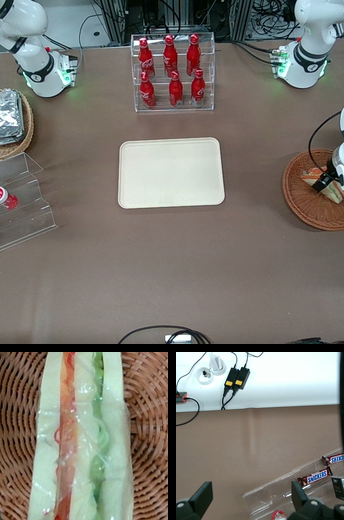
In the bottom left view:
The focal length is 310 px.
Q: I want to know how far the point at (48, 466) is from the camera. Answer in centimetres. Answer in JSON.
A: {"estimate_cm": 15.6}
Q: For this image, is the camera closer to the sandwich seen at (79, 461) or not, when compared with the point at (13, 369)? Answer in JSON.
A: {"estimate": true}
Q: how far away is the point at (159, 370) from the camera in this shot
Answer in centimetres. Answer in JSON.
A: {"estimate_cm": 21.5}
